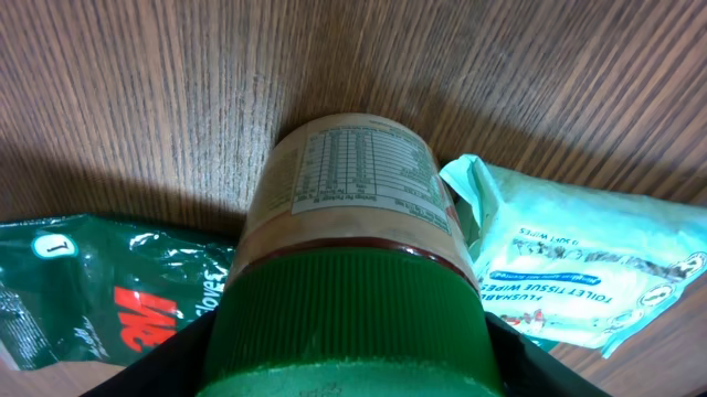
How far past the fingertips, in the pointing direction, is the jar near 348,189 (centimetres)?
Approximately 0.7 centimetres.
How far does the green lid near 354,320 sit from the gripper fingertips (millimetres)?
36 millimetres in a straight line.
